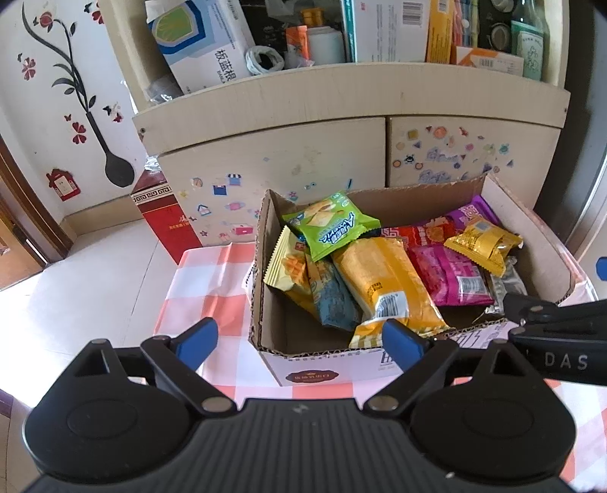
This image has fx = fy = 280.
How much jaw opening does the blue-grey packet @ (334, 299) require (meters)? A rough figure will do.
roughly 0.03 meters
depth check: the tablecloth @ (213, 273) vs the orange packet @ (383, 280), which is farther
the tablecloth
How far from the blue-grey packet @ (334, 299) is the tablecloth @ (213, 273) (meters)? A rough figure will do.
roughly 0.20 meters
